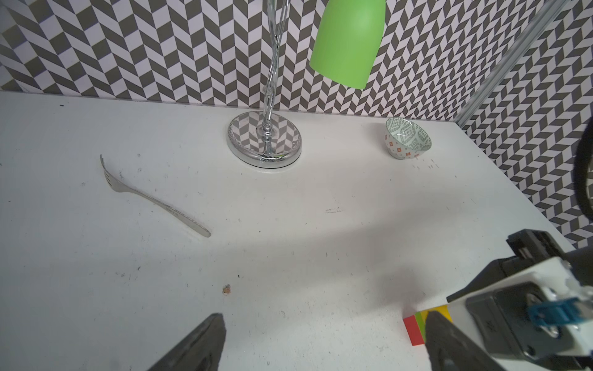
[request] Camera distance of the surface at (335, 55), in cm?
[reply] The distance between the lens and the surface at (335, 55) is 24.1 cm.
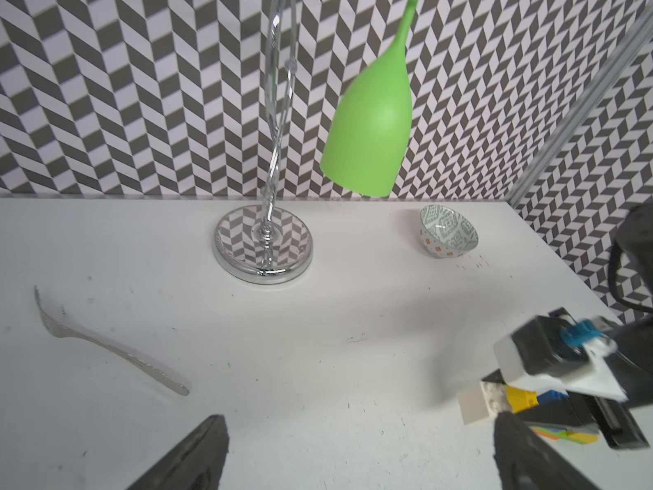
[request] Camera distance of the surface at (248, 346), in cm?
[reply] The distance between the lens and the surface at (248, 346) is 32.3 cm.
